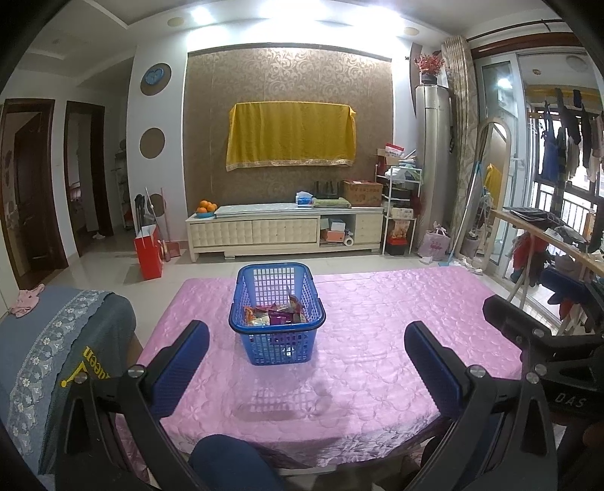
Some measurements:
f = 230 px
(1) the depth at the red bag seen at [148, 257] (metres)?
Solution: 1.52 meters
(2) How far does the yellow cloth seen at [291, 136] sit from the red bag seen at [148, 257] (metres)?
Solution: 1.58 meters
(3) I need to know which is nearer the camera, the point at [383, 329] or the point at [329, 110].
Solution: The point at [383, 329]
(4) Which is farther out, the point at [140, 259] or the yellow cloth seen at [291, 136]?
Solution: The yellow cloth seen at [291, 136]
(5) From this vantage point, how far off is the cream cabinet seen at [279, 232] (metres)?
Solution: 1.92 meters
